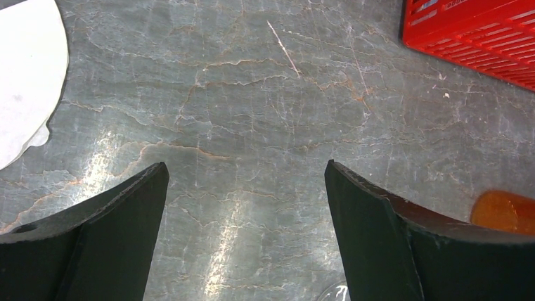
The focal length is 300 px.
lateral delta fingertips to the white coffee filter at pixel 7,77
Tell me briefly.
It's 20cm left.
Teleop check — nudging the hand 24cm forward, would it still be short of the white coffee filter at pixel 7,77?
no
